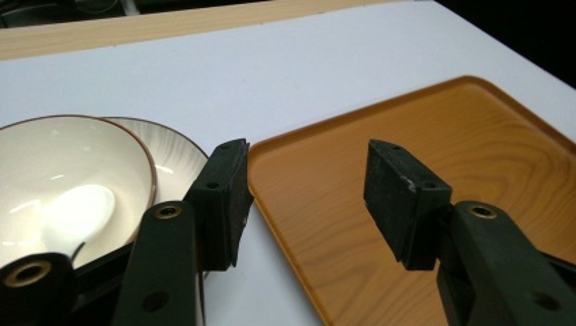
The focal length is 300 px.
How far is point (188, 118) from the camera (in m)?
0.290
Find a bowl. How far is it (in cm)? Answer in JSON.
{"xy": [64, 152], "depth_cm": 19.3}
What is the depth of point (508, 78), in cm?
44.5
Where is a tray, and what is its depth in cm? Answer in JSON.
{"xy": [496, 152], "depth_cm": 33.5}
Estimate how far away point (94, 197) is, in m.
0.214
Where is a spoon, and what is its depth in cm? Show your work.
Pixel: (79, 212)
Endpoints: (57, 197), (94, 235)
Apparent size = √((94 - 57)² + (235 - 197)²) = 53 px
Actual size ≈ 3.9 cm
Distance from the camera = focal length · actual size / apparent size = 300 · 3.9 / 53 = 22.1 cm
